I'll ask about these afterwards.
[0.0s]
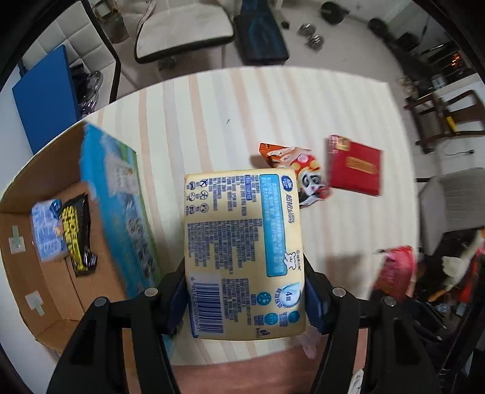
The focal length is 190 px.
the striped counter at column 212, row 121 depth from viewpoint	0.217 m
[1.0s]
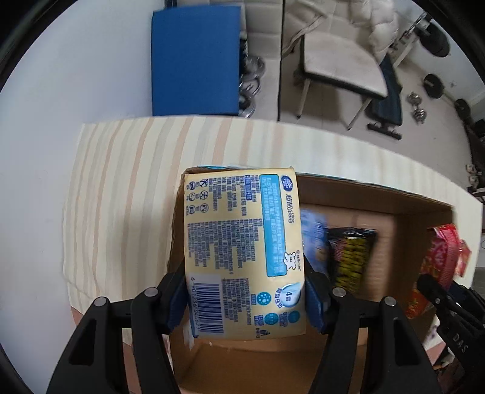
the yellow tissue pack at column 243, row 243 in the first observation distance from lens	0.089 m
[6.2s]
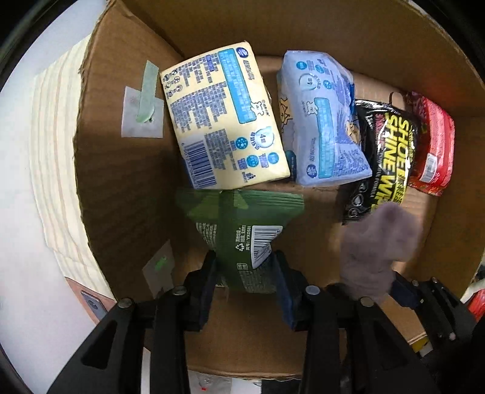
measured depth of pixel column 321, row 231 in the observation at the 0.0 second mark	0.234 m
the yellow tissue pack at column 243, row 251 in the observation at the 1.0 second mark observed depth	0.089 m
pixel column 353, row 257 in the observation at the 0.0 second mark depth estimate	0.240 m
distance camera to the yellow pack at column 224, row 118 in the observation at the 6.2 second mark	0.113 m
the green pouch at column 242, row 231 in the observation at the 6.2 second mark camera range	0.119 m
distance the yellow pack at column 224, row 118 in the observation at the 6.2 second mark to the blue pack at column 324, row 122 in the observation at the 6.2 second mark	0.066 m
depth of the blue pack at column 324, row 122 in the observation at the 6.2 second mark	0.105 m
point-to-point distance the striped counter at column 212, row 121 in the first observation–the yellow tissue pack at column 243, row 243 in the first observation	0.181 m
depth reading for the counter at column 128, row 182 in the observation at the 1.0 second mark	0.260 m
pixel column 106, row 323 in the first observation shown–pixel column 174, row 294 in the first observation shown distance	0.036 m
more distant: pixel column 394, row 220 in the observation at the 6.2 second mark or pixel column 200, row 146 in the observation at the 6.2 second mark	pixel column 200, row 146 in the observation at the 6.2 second mark
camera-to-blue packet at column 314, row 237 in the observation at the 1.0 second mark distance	0.196 m
